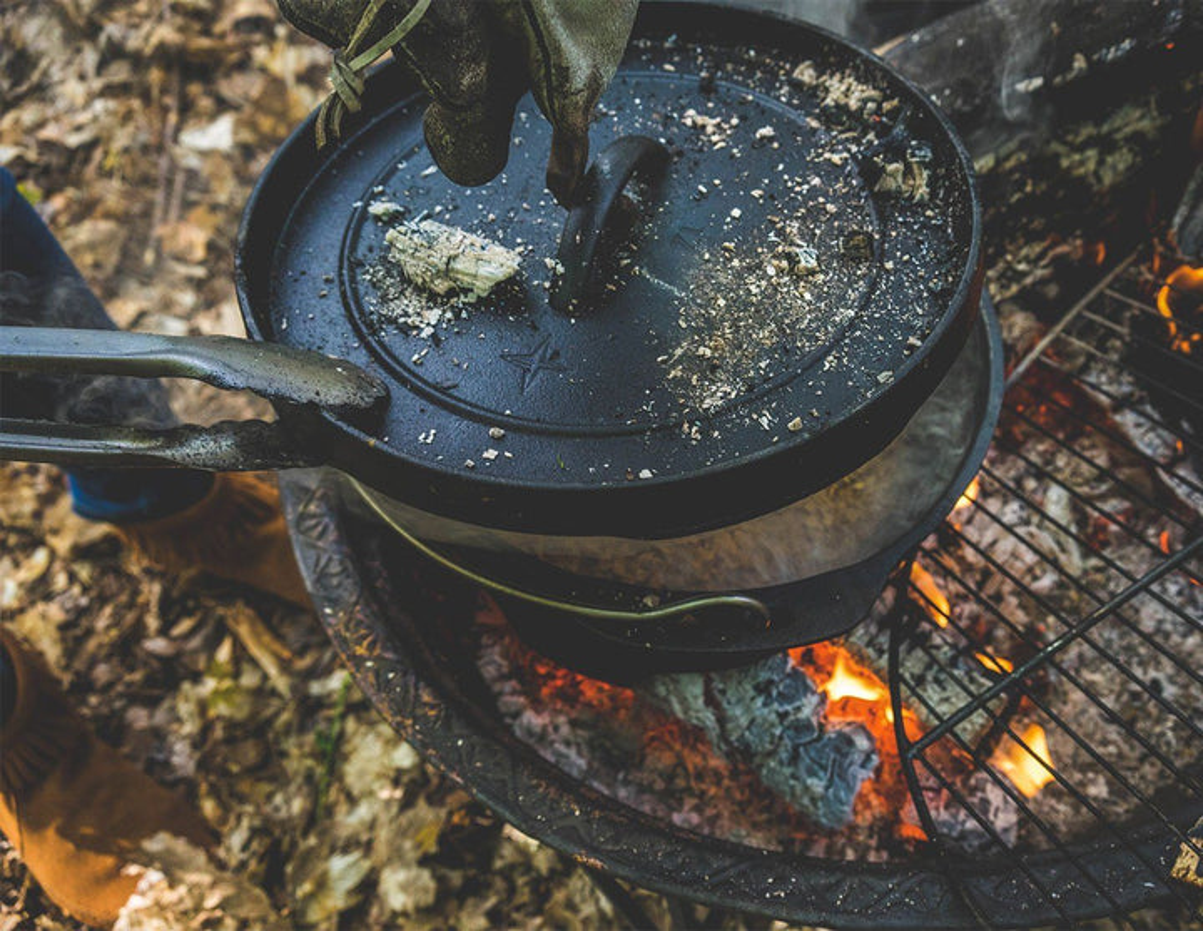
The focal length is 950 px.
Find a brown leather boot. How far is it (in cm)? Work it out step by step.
Position in the image: (228, 537)
Edge pixels: (117, 527), (291, 547)
Apparent size = √((291 - 117)² + (547 - 527)²) = 175 px
Actual size ≈ 12.9 cm
Distance from the camera = focal length · actual size / apparent size = 950 · 12.9 / 175 = 70.0 cm
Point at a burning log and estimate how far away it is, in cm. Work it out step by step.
Position in the image: (776, 732)
Edge pixels: (659, 676), (861, 784)
Apparent size = √((861 - 659)² + (784 - 676)²) = 229 px
Actual size ≈ 12.5 cm
Distance from the camera = focal length · actual size / apparent size = 950 · 12.5 / 229 = 51.9 cm
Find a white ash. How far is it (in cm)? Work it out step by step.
Position in the image: (450, 259)
Edge pixels: (385, 239), (517, 273)
Apparent size = √((517 - 385)² + (273 - 239)²) = 136 px
Actual size ≈ 5.7 cm
Distance from the camera = focal length · actual size / apparent size = 950 · 5.7 / 136 = 39.8 cm
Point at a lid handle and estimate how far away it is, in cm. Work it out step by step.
Position in the image: (600, 211)
Edge pixels: (553, 306), (639, 136)
Apparent size = √((639 - 553)² + (306 - 136)²) = 191 px
Actual size ≈ 7.7 cm
Distance from the camera = focal length · actual size / apparent size = 950 · 7.7 / 191 = 38.3 cm
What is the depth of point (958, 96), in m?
0.567
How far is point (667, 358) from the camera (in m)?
0.379
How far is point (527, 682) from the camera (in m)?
0.553
